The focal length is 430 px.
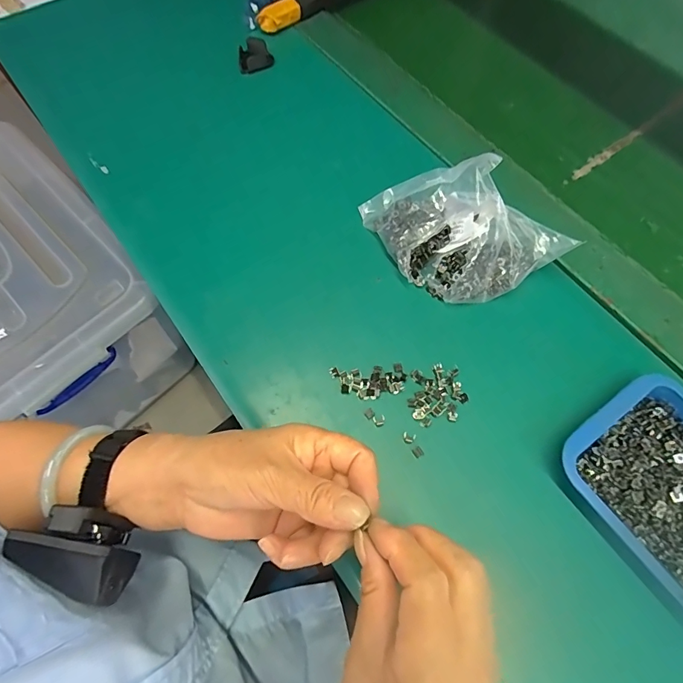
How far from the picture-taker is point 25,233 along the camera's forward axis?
2.688 ft

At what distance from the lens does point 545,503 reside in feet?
1.05

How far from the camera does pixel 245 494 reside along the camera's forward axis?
0.23m

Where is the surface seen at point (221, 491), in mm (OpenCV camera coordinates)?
(-64, 81, 229)

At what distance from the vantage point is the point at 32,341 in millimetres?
744

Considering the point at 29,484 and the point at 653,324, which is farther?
the point at 653,324

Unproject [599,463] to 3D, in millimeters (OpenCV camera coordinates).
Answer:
(185, 88, 305)

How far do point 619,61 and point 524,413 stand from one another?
76.8 cm

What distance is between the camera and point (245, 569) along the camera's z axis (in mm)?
374

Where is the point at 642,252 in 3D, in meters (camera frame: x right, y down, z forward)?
(0.282, -0.083, 0.398)

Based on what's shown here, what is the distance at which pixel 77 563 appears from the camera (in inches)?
8.93

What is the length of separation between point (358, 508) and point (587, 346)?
0.847 ft

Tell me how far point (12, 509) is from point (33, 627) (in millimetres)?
85

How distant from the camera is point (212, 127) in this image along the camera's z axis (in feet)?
2.45

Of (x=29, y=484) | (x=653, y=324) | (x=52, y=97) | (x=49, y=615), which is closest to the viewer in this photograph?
(x=49, y=615)

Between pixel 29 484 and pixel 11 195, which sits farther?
pixel 11 195

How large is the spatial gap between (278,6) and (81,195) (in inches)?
22.58

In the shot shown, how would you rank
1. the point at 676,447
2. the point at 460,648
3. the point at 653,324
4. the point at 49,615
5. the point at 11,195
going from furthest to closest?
the point at 11,195 → the point at 653,324 → the point at 676,447 → the point at 49,615 → the point at 460,648

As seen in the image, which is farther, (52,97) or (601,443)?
(52,97)

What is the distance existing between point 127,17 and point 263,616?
76.6 cm

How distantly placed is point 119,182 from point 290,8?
1.569ft

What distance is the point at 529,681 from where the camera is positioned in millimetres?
271

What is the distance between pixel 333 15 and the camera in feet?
1.74
